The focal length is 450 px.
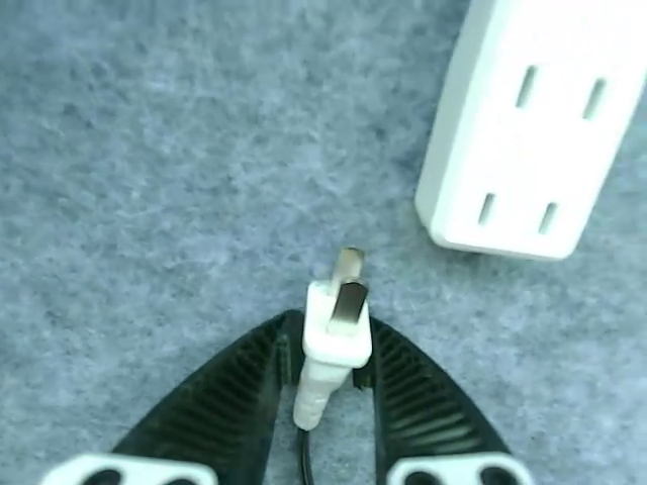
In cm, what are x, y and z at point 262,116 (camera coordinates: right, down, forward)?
(-1.6, -2.7, 9.8)

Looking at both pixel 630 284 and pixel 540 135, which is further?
pixel 630 284

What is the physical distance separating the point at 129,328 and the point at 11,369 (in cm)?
3.9

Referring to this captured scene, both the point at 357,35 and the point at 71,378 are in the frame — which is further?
the point at 71,378

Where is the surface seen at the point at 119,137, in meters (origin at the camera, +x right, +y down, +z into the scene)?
(-0.047, -0.023, 0.100)

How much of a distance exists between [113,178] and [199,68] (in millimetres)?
32

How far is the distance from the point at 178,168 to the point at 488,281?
0.252 ft

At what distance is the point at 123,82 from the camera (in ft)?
0.32

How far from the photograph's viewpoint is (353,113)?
0.10 metres

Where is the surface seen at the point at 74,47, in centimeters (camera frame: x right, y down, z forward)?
(-5.4, -4.0, 9.4)

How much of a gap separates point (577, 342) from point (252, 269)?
0.08 m

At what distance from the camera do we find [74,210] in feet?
0.35

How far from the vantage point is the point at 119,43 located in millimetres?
93

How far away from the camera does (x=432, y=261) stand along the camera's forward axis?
10.9cm

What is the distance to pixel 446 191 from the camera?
0.275 ft

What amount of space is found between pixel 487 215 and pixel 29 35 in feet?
0.32

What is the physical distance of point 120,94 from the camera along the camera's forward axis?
9.7cm

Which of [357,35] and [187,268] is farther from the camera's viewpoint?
[187,268]

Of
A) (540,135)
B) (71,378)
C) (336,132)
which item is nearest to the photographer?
(540,135)

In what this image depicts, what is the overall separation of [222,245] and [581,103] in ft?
0.26

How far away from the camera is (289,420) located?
13.3 centimetres

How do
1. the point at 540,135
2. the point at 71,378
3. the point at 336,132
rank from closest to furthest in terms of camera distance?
the point at 540,135 < the point at 336,132 < the point at 71,378

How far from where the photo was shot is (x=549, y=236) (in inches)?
3.36
